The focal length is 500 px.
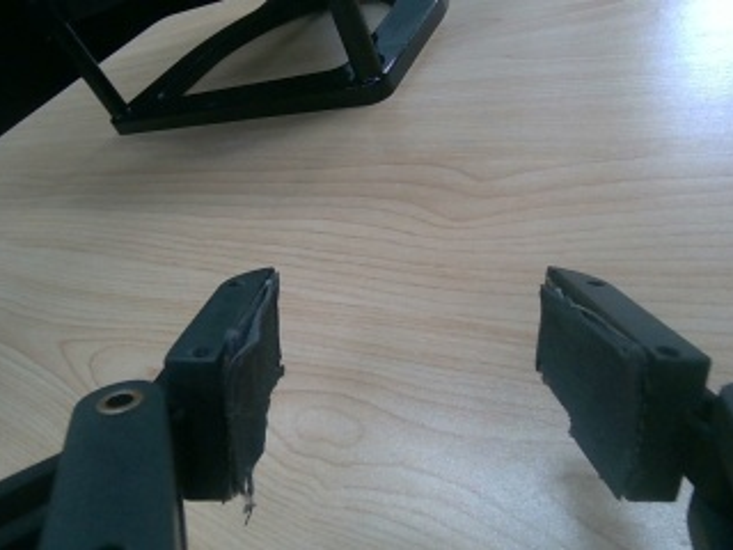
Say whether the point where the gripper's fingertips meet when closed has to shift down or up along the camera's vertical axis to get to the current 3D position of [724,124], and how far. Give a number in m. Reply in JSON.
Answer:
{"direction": "up", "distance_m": 0.063}

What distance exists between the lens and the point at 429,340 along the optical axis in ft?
0.547

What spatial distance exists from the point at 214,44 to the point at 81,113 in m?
0.167

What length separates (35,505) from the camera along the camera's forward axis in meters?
0.062

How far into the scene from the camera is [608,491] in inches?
4.66

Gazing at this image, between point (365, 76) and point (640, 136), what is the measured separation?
0.517 ft

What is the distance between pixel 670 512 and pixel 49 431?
0.218 meters

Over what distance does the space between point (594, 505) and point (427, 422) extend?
1.88 inches

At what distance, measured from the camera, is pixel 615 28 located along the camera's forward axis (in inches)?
10.29

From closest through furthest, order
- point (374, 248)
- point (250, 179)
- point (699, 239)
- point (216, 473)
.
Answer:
point (216, 473)
point (699, 239)
point (374, 248)
point (250, 179)

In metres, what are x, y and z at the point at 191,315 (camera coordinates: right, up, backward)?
(-0.078, -0.018, -0.222)

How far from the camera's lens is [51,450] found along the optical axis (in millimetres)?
195

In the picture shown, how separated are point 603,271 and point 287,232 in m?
0.139

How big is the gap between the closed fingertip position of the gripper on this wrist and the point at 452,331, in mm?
58

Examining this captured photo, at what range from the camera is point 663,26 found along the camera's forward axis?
0.247 metres

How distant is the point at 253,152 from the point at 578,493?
26.1 cm

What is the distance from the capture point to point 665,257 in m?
0.156

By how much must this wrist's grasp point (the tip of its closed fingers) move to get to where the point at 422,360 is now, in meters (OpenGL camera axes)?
(0.009, -0.021, -0.050)

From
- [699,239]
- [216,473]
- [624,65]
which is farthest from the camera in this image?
[624,65]

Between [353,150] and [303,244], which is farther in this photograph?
[353,150]

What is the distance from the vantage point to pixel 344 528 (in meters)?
0.134

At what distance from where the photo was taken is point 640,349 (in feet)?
0.229

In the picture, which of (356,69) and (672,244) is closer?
(672,244)

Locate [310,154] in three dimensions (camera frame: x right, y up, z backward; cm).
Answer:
(-3.2, 6.8, -28.2)

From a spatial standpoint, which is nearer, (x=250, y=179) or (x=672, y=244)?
(x=672, y=244)

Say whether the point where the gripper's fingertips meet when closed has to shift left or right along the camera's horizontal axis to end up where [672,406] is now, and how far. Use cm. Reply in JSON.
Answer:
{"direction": "right", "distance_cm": 3.3}

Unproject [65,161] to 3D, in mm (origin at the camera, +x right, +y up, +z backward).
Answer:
(-262, 99, -431)
